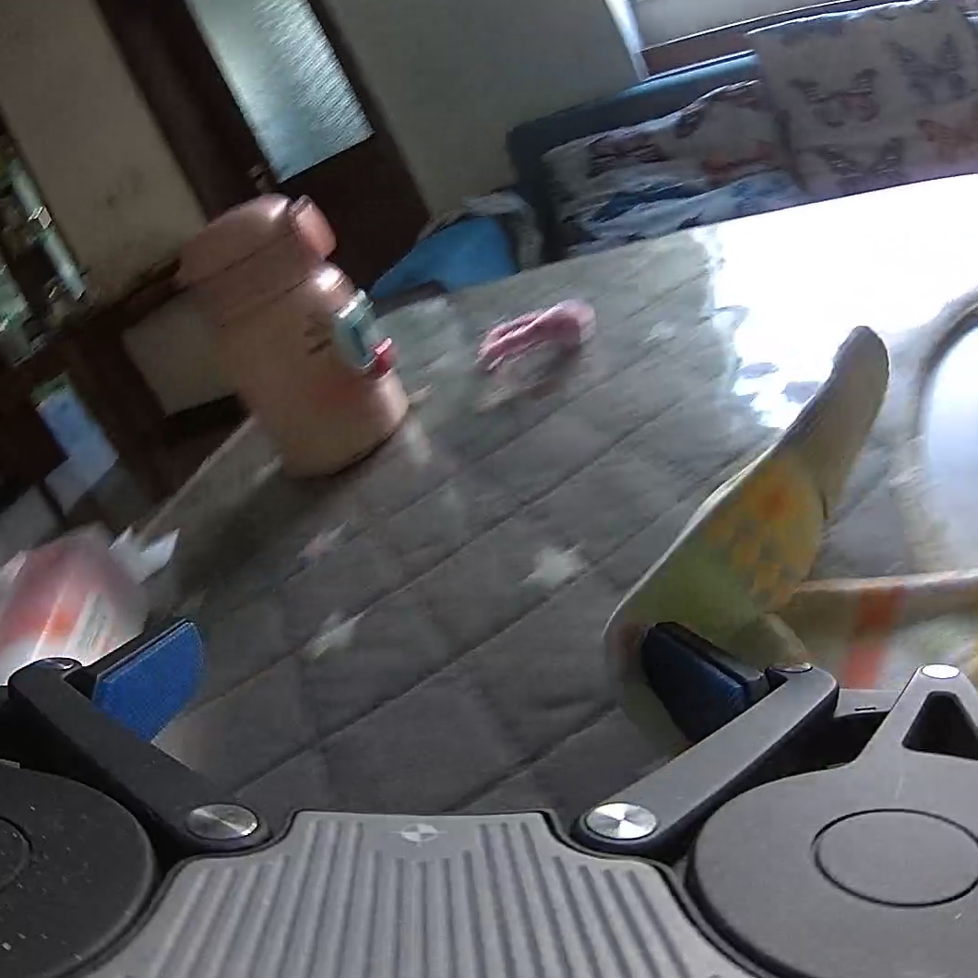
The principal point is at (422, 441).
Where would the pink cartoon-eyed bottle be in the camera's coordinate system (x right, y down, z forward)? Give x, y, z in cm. [-6.0, -5.5, 35.2]
